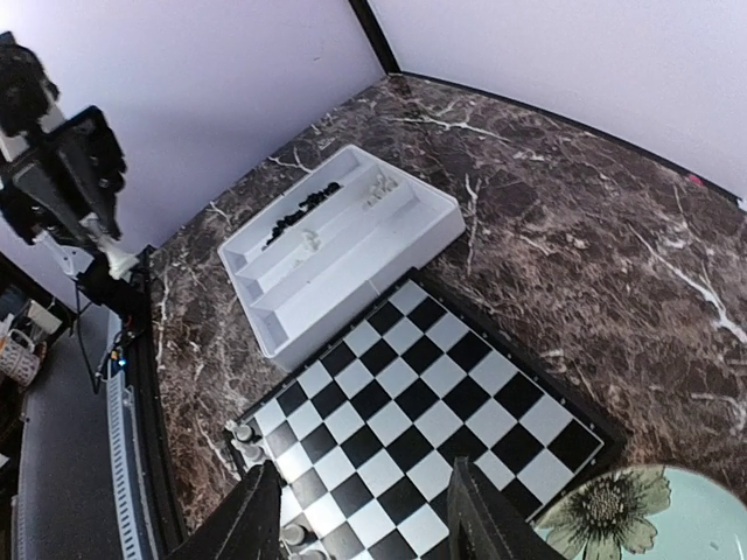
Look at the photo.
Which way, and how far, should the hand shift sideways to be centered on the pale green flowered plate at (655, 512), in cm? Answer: Right: 21 centimeters
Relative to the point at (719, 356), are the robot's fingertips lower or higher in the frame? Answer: Lower
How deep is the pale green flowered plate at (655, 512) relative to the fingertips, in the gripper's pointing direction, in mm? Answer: ~47 millimeters
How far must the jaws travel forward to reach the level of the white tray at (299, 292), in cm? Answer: ~39 centimeters
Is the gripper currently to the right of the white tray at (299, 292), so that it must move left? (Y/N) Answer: Y
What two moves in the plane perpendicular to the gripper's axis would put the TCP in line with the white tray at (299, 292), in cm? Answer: Left: 8 centimeters, then down: 15 centimeters
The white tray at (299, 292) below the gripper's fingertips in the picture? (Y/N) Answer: N
